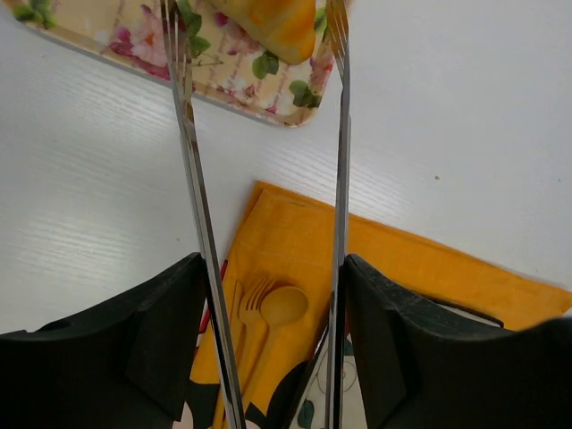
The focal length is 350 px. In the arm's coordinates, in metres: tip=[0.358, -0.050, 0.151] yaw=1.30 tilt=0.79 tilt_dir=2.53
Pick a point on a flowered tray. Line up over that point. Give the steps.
Flowered tray: pixel (237, 73)
Spot straight below the gripper: (227, 214)
Offset right in the image ~ 0.009 m
Offset up in the image ~ 0.105 m
Image right, in the arm's axes = (cos(yaw), sin(yaw)) = (cos(1.30), sin(1.30)) = (0.267, 0.964)
Image up, in the arm's axes = (-sin(yaw), cos(yaw)) = (-0.964, 0.267)
Move = offset right * image right + offset up * image up = 0.009 * (0.267, 0.964) + 0.105 * (-0.964, 0.267) = (-0.099, 0.037) m
Goal = tip + move = (0.358, -0.050) + (-0.099, 0.037) = (0.259, -0.013) m
Length of the move = sqrt((-0.099)**2 + 0.037**2) = 0.106 m
Lined up before the move (within 0.02 m)? 0.106 >= 0.02, so no
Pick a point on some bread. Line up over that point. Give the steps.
Bread: pixel (281, 24)
Spot straight below the gripper: (227, 214)
Offset right in the image ~ 0.032 m
Offset up in the image ~ 0.128 m
Image right, in the arm's axes = (cos(yaw), sin(yaw)) = (cos(1.30), sin(1.30)) = (0.267, 0.964)
Image up, in the arm's axes = (-sin(yaw), cos(yaw)) = (-0.964, 0.267)
Move = offset right * image right + offset up * image up = 0.032 * (0.267, 0.964) + 0.128 * (-0.964, 0.267) = (-0.115, 0.065) m
Goal = tip + move = (0.358, -0.050) + (-0.115, 0.065) = (0.243, 0.015) m
Length of the move = sqrt((-0.115)**2 + 0.065**2) = 0.132 m
Lined up before the move (within 0.02 m)? 0.132 >= 0.02, so no
